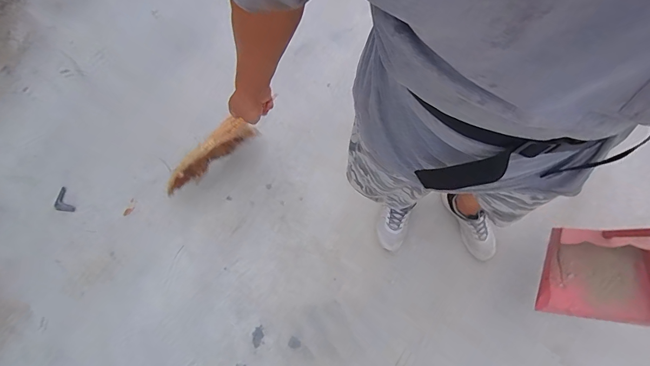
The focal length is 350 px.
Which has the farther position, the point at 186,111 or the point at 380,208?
the point at 186,111

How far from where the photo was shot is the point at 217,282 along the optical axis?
4.281ft

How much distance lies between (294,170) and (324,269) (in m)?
0.423

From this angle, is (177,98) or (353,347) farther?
(177,98)

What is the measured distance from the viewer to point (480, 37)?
0.866 ft

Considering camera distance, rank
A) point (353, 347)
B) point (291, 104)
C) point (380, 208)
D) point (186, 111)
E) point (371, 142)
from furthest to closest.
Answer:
point (186, 111)
point (291, 104)
point (380, 208)
point (353, 347)
point (371, 142)

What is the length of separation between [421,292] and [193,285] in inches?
32.81

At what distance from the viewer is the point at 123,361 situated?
121.6cm

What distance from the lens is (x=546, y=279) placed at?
99.4 cm

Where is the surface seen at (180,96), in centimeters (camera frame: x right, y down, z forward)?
(-73.0, -43.8, 177.8)

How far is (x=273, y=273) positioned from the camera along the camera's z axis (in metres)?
1.302

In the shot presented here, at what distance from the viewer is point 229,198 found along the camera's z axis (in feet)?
4.655

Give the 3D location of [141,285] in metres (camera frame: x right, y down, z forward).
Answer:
(-0.673, 0.375, 1.295)

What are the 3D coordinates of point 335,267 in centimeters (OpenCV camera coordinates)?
(3.9, 31.3, 130.9)

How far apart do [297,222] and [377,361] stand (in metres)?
0.566

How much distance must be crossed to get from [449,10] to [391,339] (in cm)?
117.7

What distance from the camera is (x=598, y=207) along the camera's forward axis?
1.219 metres

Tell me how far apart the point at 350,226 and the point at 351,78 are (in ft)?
2.235

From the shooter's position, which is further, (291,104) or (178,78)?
(178,78)

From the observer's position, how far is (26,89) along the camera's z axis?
1.667 m

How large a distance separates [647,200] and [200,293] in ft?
5.135

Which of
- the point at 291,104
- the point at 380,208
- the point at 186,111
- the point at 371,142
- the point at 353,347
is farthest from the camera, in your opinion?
the point at 186,111

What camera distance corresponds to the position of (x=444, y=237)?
1287 mm
